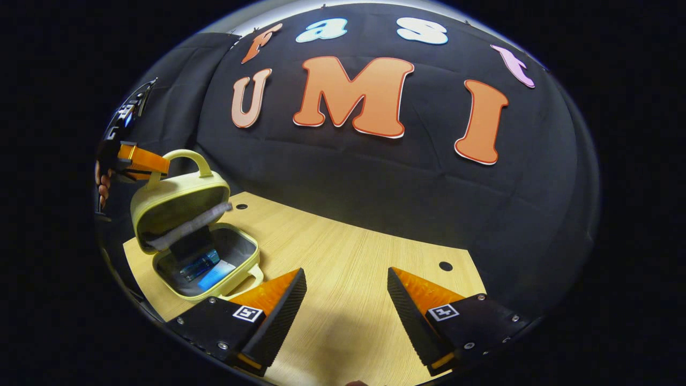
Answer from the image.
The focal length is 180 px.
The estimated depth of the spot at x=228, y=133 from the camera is 26 in.
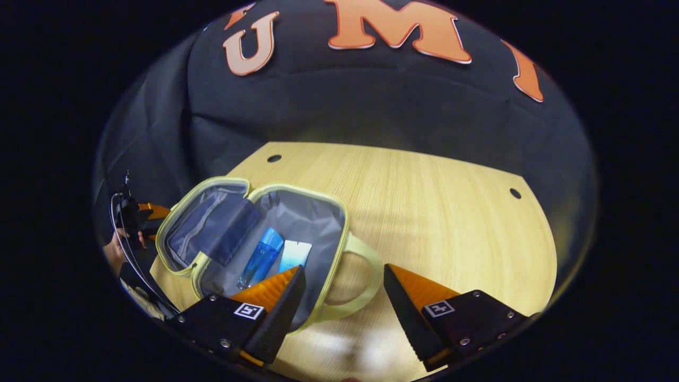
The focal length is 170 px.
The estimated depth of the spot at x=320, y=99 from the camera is 17 in.
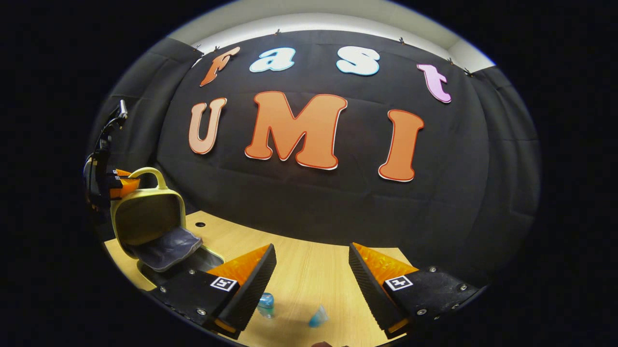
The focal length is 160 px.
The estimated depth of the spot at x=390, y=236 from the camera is 23 in.
